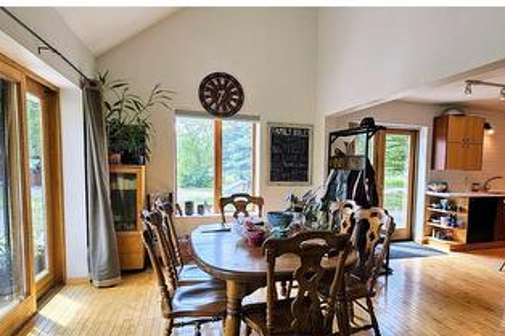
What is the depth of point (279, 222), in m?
2.71
